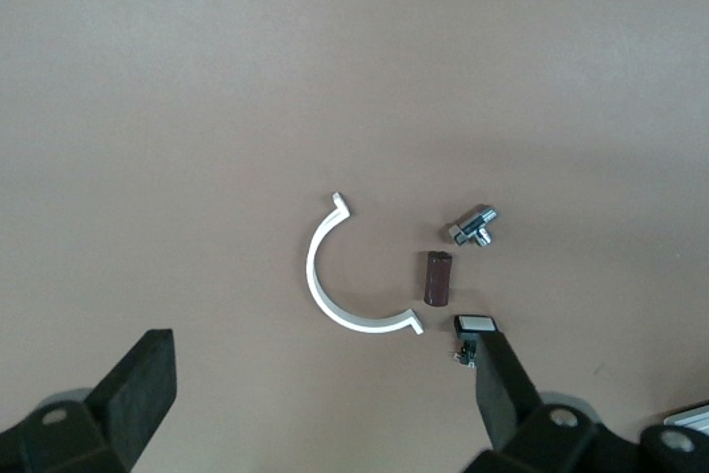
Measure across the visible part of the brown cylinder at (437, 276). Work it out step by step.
Physical span ≈ 6.5 cm
Edges: (435, 306), (440, 252)
Span in the image = √((440 − 435)² + (306 − 252)²) = 54 px
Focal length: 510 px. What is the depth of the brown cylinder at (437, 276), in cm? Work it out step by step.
Distance from the camera = focal length × physical span ÷ span in the image = 510 × 6.5 ÷ 54 = 61.4 cm
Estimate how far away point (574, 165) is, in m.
0.612
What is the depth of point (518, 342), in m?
0.648
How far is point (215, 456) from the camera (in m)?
0.667
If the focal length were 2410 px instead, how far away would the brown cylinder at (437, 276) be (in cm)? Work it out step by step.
Distance from the camera = focal length × physical span ÷ span in the image = 2410 × 6.5 ÷ 54 = 290.1 cm
